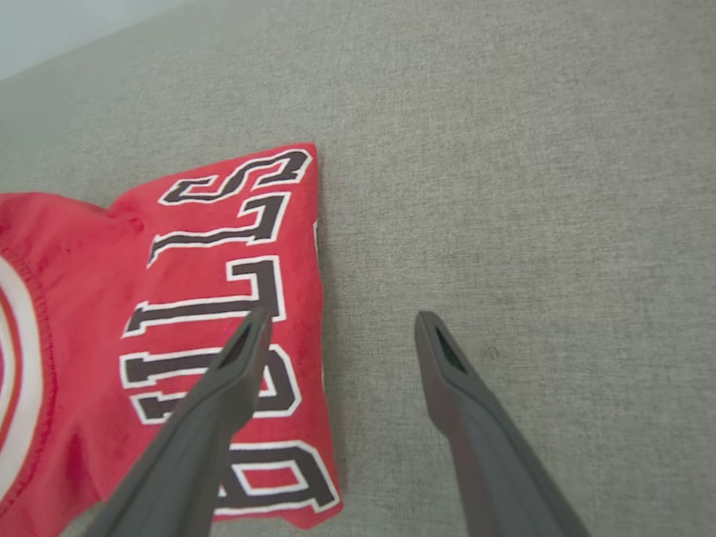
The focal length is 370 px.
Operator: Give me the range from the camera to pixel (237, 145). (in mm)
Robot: I'd say 222 millimeters.
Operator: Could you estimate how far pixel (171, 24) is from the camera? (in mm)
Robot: I'd estimate 310 millimeters.
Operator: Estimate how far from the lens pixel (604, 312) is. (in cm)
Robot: I'd say 14.6 centimeters.
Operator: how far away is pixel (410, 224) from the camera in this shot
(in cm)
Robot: The camera is 17.6 centimeters from pixel (410, 224).
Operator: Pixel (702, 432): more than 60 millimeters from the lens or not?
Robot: yes
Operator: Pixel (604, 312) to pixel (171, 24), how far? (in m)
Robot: Close to 0.386 meters.
